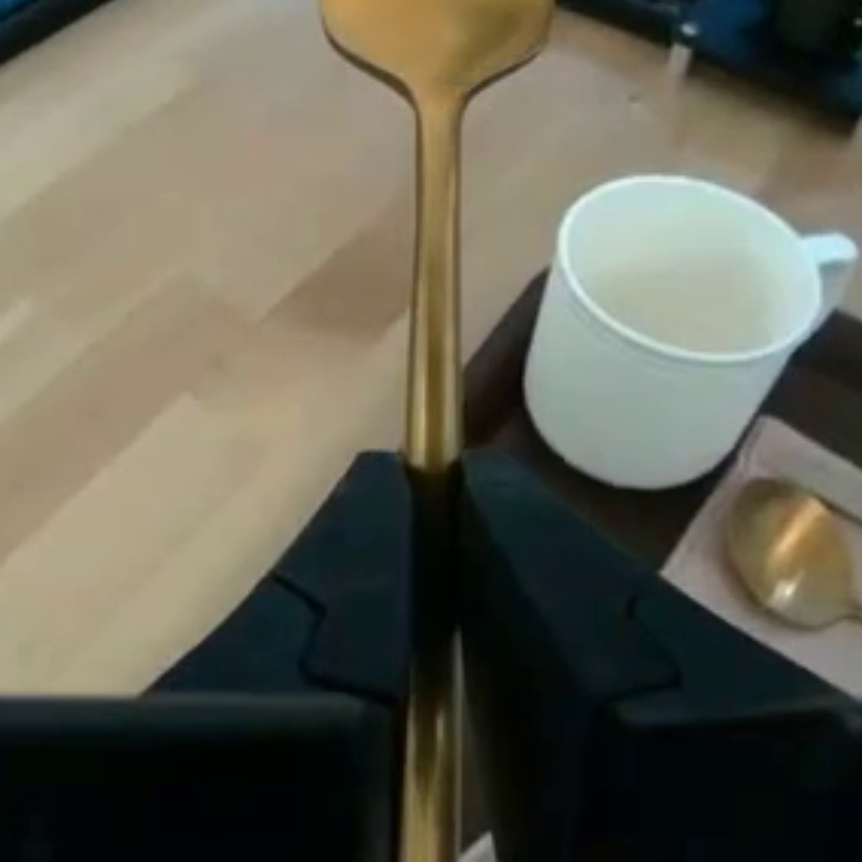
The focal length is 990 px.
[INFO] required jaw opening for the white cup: 7.7 cm
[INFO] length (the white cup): 11.3 cm
